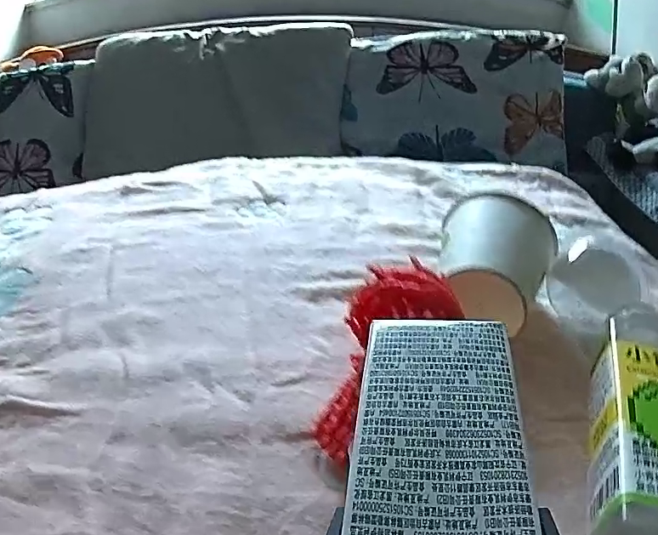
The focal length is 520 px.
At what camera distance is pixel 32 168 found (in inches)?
41.63

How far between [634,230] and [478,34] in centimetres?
62.9

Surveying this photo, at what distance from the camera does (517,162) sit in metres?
1.178

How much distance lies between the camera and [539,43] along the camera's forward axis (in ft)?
3.796

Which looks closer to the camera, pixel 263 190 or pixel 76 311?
pixel 76 311

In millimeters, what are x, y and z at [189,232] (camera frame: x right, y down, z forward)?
(-112, -31, 412)

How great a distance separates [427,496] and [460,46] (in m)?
1.211

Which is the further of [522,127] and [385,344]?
[522,127]

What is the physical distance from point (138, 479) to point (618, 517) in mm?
194

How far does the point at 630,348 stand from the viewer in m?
0.214

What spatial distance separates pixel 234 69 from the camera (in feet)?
3.567

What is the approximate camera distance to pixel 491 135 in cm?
115.3

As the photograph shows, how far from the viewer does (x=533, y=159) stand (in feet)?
3.910

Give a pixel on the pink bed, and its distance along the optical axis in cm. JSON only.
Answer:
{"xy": [100, 357], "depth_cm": 27.9}

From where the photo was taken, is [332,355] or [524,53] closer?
[332,355]

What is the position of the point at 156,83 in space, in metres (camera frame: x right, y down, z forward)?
(-0.394, -0.422, 1.084)

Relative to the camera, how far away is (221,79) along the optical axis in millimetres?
1087

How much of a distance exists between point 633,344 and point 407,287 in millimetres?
114
